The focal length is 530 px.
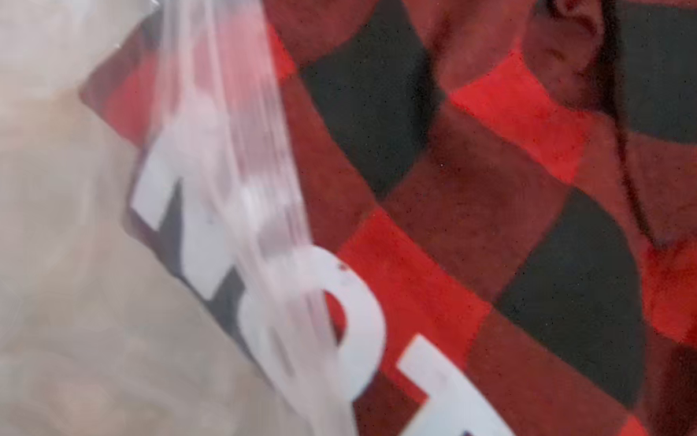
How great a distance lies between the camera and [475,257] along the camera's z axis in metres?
0.150

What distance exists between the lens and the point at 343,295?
0.144 m

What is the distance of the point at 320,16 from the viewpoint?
16.4cm

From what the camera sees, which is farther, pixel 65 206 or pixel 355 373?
pixel 65 206

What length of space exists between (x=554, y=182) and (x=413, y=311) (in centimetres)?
5.8

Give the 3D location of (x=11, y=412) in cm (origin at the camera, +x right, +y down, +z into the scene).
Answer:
(-9.5, 5.2, 14.7)

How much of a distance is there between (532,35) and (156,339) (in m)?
0.149

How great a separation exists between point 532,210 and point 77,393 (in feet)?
0.460

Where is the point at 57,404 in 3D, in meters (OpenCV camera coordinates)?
(-0.083, 0.050, 0.149)

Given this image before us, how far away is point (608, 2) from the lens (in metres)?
0.178

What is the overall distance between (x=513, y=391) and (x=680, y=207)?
7.9 cm

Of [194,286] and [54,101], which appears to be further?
[54,101]

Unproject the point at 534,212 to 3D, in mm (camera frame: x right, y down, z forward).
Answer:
(54, -1, 154)

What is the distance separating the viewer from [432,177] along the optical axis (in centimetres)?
15.7

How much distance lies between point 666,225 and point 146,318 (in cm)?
16.1

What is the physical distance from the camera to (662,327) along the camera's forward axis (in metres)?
0.160

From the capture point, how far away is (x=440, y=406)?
0.134 meters

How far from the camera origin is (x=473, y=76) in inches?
6.42

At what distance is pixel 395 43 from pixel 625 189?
84 mm

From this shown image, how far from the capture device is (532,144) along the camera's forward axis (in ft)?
0.533
